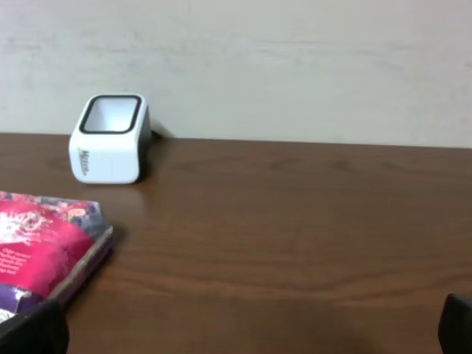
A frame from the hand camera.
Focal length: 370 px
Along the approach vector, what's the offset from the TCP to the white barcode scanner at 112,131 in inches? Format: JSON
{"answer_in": 15.1}
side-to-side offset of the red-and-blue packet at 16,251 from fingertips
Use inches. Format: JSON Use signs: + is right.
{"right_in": -6.9}
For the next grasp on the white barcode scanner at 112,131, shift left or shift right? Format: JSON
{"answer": "left"}
